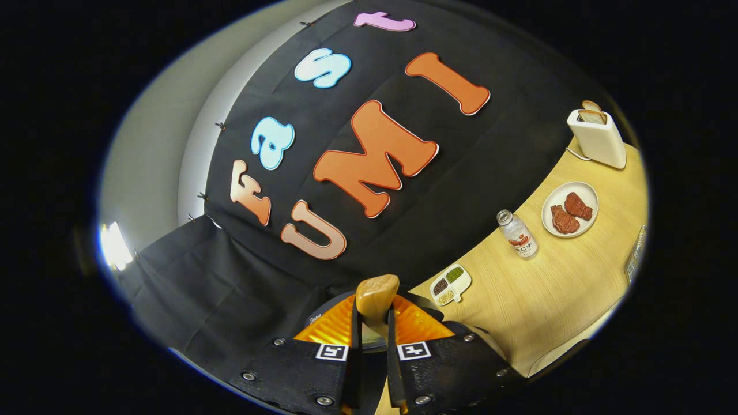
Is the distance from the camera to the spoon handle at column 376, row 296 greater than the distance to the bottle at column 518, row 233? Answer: Nope
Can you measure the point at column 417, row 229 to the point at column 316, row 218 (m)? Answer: That's roughly 0.379 m.
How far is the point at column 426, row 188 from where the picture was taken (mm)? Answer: About 575 mm from the camera.
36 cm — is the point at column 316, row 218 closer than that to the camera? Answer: Nope
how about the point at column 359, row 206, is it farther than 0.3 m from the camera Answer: Yep
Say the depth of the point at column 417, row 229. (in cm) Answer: Roughly 64.2 cm.
